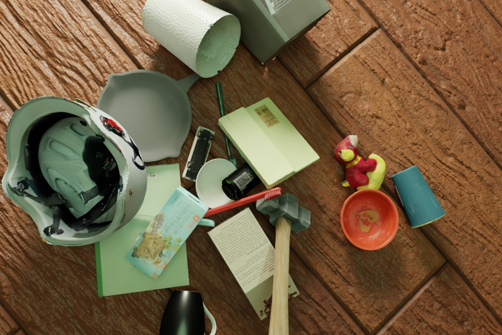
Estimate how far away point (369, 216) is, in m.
0.916
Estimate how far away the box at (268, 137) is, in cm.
89.7
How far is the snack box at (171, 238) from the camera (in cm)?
84.5
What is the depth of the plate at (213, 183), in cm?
89.9
